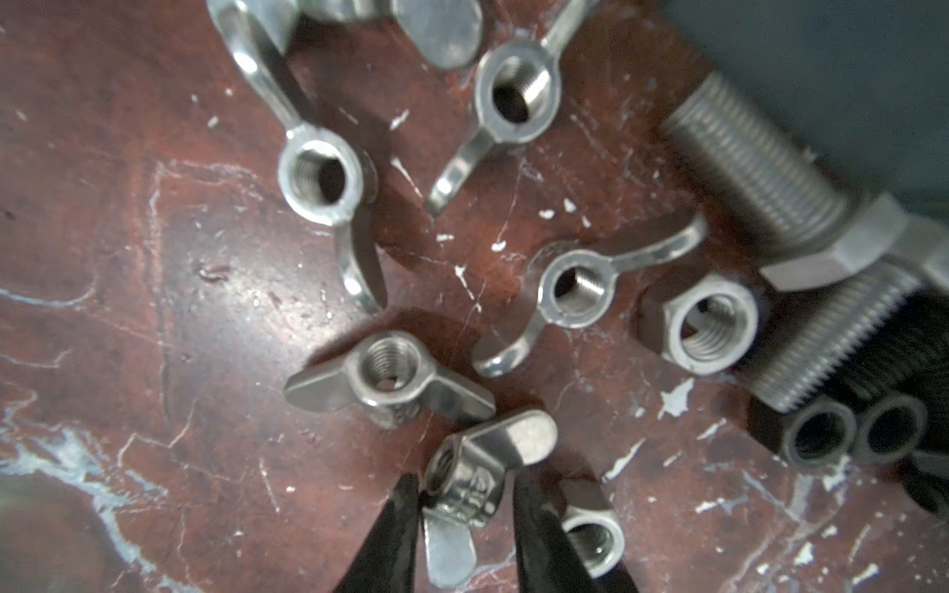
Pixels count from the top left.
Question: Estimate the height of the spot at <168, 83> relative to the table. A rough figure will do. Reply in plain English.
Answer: The spot at <168, 83> is 0 cm above the table.

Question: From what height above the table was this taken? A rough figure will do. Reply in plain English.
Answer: The camera is 9 cm above the table.

